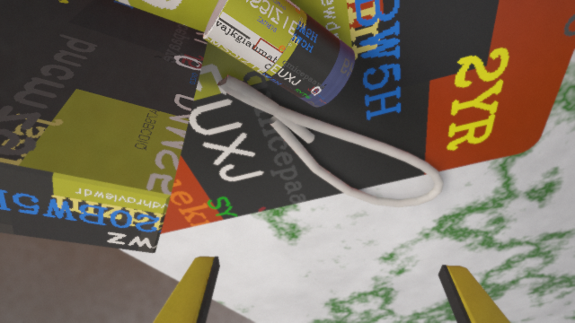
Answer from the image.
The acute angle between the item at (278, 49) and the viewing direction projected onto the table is 49°.
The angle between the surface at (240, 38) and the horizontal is 9°.
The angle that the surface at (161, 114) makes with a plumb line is 0°.
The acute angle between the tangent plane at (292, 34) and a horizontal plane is 36°.
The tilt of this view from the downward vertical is 43°.
